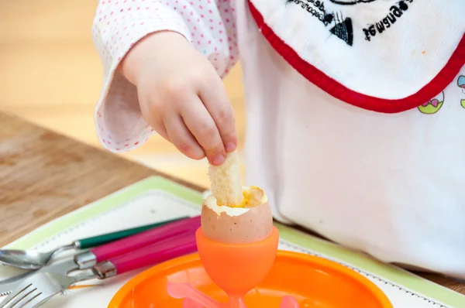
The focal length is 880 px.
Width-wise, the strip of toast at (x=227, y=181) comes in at 19mm.
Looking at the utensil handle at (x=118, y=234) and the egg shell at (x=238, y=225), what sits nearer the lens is the egg shell.
